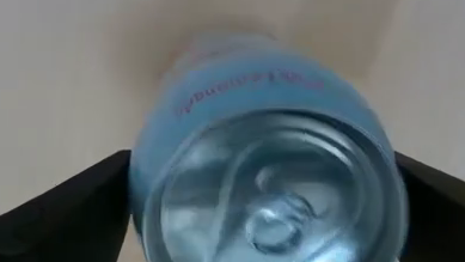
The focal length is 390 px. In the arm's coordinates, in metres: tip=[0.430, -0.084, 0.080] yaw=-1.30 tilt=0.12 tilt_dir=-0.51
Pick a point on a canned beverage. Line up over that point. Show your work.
Canned beverage: pixel (269, 192)
Where the gripper would land: (248, 166)
Offset right in the image: about -0.001 m
Offset up in the image: about 0.009 m (measured in the arm's xy plane; from this camera angle, the point appears below the landing spot)
Image right, in the arm's axes = (cos(yaw), sin(yaw)) = (cos(-1.30), sin(-1.30)) = (0.267, -0.964)
Image up, in the arm's axes = (-sin(yaw), cos(yaw)) = (0.964, 0.267)
Move = offset right * image right + offset up * image up = -0.001 * (0.267, -0.964) + 0.009 * (0.964, 0.267) = (0.008, 0.003) m
New position = tip + move = (0.430, -0.084) + (0.008, 0.003) = (0.438, -0.081) m
Distance to move = sqrt(0.008^2 + 0.003^2) = 0.009 m
Lined up before moving (within 0.02 m)? 0.009 < 0.02, so yes
